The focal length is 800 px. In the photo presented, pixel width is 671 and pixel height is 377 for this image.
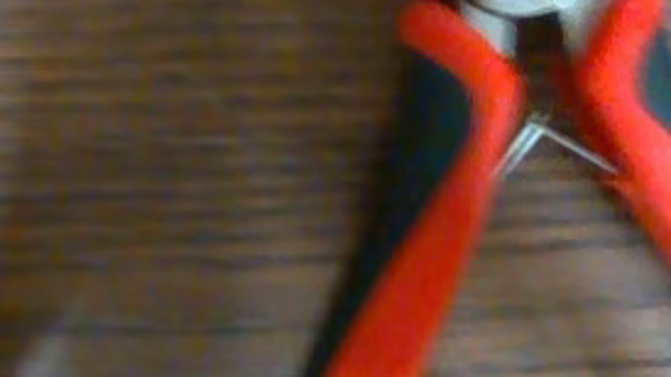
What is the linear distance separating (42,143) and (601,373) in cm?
7.0

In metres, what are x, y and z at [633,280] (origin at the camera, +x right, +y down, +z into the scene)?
(0.034, 0.011, 0.091)

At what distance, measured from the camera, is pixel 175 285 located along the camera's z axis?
0.09 meters

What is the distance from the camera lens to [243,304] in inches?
3.63

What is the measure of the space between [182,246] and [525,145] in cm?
4.0

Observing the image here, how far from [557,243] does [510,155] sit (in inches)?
0.47

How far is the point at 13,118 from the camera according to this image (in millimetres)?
88

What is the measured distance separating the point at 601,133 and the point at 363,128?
2.5cm

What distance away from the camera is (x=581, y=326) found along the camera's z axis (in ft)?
0.30

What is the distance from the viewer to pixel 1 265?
92mm

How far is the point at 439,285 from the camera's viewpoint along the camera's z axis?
0.282 feet

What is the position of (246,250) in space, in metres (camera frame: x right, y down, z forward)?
(-0.010, 0.007, 0.091)

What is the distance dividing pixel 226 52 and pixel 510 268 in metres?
0.04

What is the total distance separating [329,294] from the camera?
0.300 ft

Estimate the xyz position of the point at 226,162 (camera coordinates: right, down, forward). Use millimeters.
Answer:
(-12, -3, 89)

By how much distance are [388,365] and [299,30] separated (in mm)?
38

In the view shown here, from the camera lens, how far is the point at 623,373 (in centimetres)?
9.3

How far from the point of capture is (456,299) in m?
0.09
